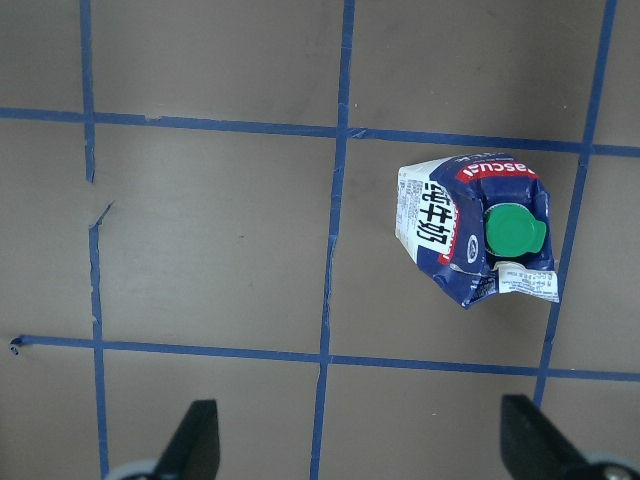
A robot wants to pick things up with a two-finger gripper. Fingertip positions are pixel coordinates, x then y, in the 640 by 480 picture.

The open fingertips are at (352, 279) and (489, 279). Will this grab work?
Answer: No

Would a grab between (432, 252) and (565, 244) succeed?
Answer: Yes

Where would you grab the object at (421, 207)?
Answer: [[430, 287], [558, 228]]

